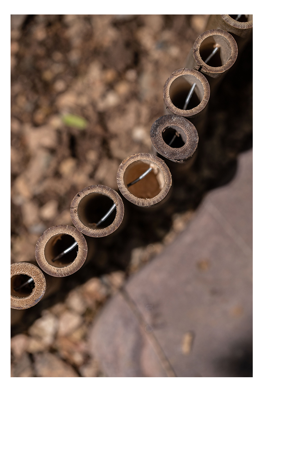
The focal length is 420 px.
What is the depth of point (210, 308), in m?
0.26
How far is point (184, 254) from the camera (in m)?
0.27
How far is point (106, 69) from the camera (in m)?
0.29
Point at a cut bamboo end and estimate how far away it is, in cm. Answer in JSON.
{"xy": [147, 183], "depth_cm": 22.3}
